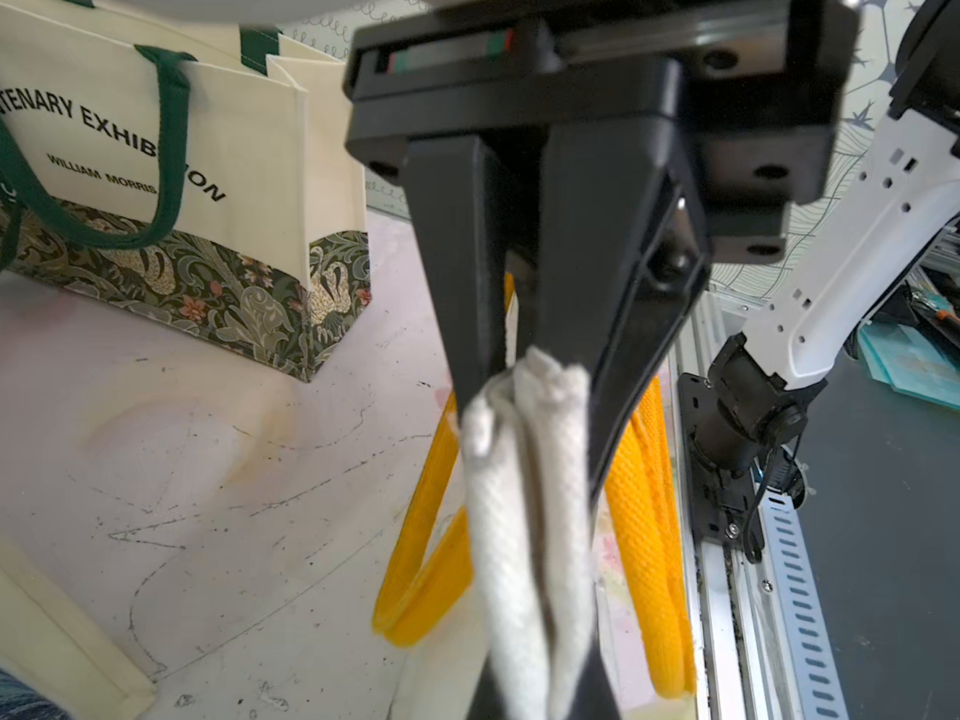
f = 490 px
Which way is the canvas bag at (x=249, y=275), left or right of the gripper jaws?
A. right
B. left

B.

What's the along-axis gap between the gripper tips and the canvas bag at (x=249, y=275)?
A. 1128 mm
B. 340 mm
C. 619 mm
D. 2055 mm

B.

